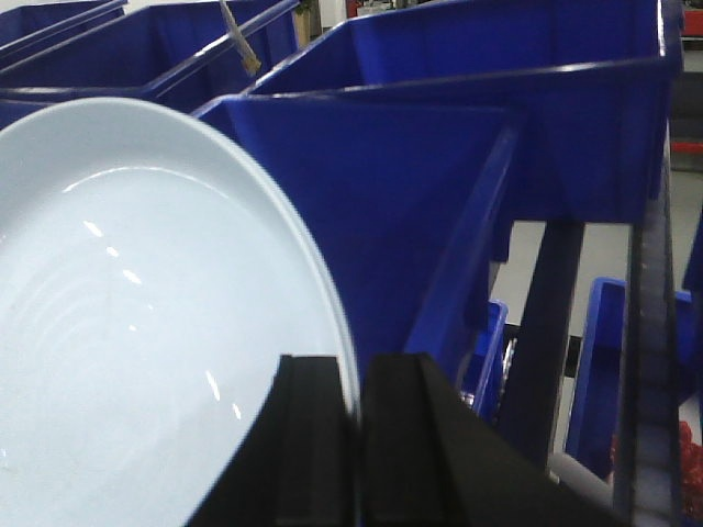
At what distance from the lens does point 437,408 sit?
0.094 m

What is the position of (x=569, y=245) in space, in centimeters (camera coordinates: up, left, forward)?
(0.0, -23.6, 58.9)

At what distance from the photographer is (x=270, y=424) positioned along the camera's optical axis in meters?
0.092

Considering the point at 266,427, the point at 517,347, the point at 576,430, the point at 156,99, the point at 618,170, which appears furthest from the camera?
the point at 576,430

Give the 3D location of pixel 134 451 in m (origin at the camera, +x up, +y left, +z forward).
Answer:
(-0.061, 0.064, 0.162)

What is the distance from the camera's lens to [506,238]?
0.588 metres

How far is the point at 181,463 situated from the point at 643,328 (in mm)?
479

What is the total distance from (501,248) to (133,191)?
46.2cm

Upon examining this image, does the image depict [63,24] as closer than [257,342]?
No

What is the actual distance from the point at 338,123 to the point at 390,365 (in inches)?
20.07

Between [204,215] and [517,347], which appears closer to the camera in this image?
[204,215]

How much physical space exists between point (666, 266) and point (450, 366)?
363 mm

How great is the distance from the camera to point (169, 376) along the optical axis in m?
0.162

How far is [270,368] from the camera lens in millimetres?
153

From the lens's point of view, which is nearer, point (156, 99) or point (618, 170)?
point (618, 170)

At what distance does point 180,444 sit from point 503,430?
1.054 feet

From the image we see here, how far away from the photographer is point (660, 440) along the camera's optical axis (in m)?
0.428

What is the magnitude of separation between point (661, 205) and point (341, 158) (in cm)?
37.1

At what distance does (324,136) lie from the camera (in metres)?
0.613

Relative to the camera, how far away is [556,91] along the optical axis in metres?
0.526

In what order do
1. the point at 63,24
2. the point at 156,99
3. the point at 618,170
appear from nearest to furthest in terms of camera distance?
the point at 618,170, the point at 156,99, the point at 63,24

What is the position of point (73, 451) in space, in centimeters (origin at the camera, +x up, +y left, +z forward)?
(-6.3, 8.5, 16.8)

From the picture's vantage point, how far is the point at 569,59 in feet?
2.705
